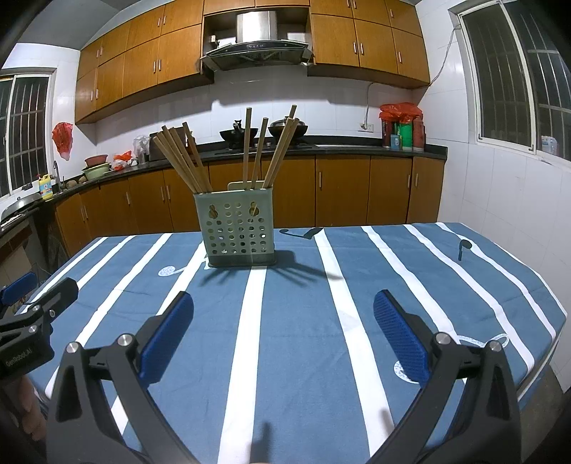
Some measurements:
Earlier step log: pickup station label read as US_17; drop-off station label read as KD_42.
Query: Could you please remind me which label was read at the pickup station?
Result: US_17
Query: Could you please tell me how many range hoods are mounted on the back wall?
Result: One range hood
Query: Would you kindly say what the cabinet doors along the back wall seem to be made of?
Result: They seem to be made of brown wood.
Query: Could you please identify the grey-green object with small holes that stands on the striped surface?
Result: It is a perforated container holding several long brown sticks.
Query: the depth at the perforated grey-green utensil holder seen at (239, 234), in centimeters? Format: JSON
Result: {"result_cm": 37.7}
